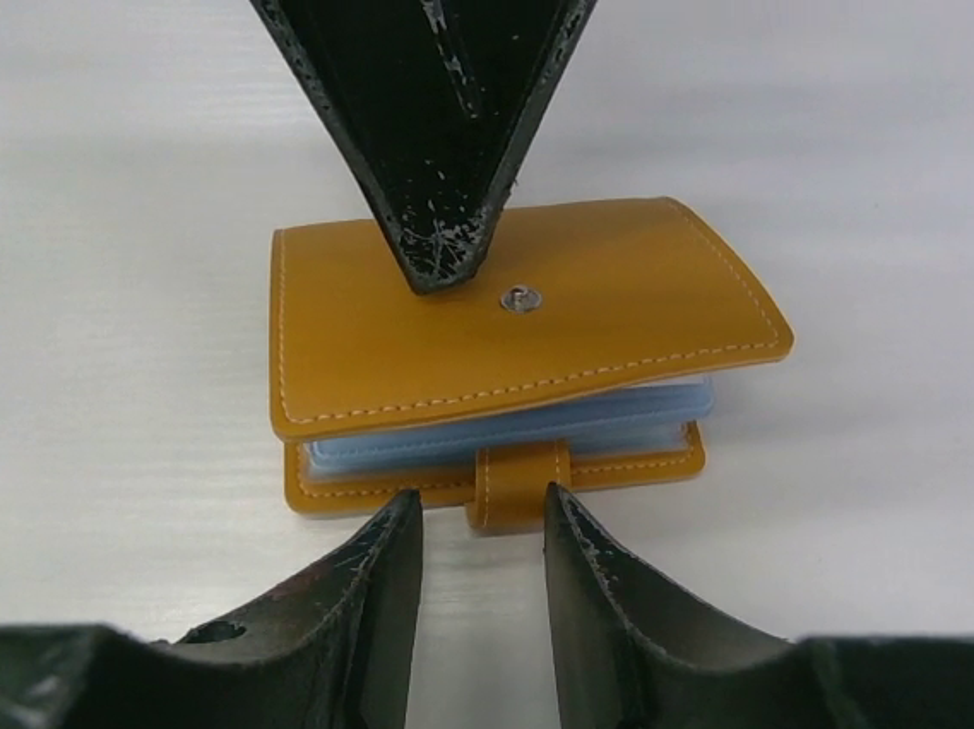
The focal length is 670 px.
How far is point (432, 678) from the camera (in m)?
0.152
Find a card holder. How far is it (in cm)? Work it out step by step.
Pixel: (461, 397)
Edge pixels: (270, 388), (789, 346)
Apparent size = sqrt((789 - 270)^2 + (388 - 346)^2) = 521 px
True size ≈ 10.3 cm
Depth = focal length * true size / apparent size = 670 * 10.3 / 521 = 13.2 cm
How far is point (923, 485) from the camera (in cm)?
17.9
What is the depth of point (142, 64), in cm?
20.6
